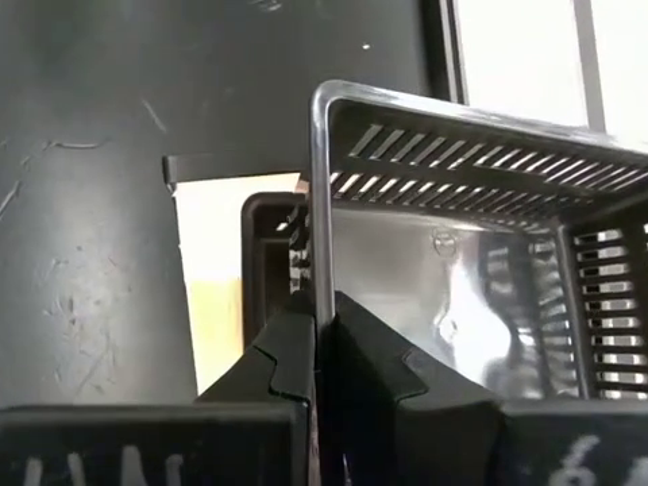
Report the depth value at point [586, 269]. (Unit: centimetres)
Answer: 20.7 cm
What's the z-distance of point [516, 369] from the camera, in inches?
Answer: 7.5 in
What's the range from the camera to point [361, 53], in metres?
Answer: 0.391 m
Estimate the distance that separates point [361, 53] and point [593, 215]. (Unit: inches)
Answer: 10.2 in
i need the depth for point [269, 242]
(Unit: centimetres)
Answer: 18.4 cm
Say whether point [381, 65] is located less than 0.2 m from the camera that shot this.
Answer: no
